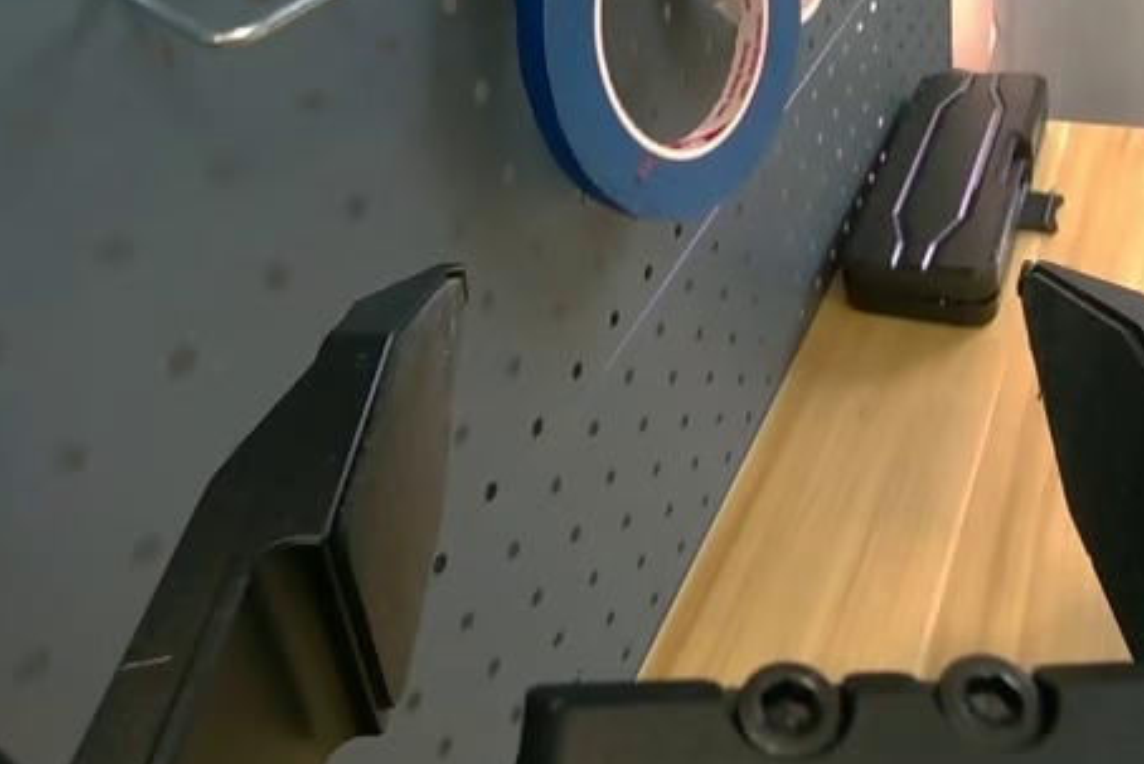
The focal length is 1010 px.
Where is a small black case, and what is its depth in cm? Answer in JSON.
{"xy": [951, 195], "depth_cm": 59.3}
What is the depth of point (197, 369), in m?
0.189
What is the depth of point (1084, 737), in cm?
6.0
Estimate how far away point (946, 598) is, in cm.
40.8
